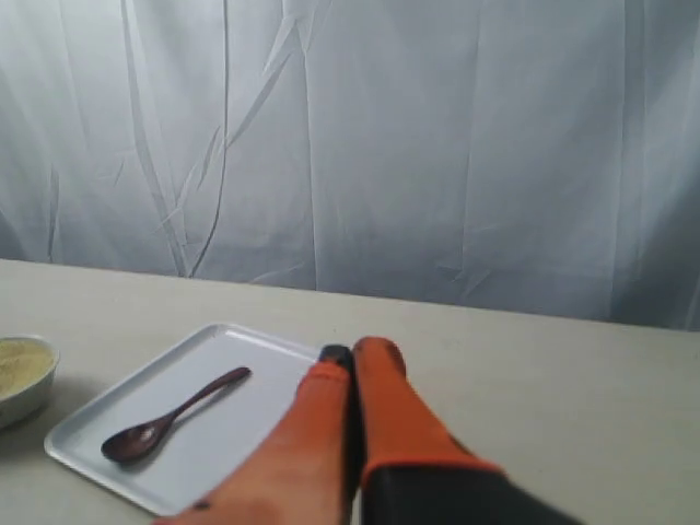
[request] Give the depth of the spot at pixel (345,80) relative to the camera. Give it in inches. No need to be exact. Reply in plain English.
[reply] From the lens, the spot at pixel (345,80) is about 31 in away.
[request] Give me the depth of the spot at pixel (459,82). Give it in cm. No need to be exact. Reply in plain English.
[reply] The distance from the camera to the spot at pixel (459,82) is 74 cm.
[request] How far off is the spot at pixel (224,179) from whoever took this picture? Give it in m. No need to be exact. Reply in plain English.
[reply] In this image, the depth of the spot at pixel (224,179) is roughly 0.90 m.
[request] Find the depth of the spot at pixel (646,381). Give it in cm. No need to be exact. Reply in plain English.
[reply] The spot at pixel (646,381) lies at roughly 61 cm from the camera.
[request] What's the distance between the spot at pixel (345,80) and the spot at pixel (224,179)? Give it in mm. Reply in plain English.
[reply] Taking depth into account, the spot at pixel (345,80) and the spot at pixel (224,179) are 269 mm apart.
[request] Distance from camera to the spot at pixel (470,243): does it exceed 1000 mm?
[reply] Nope.
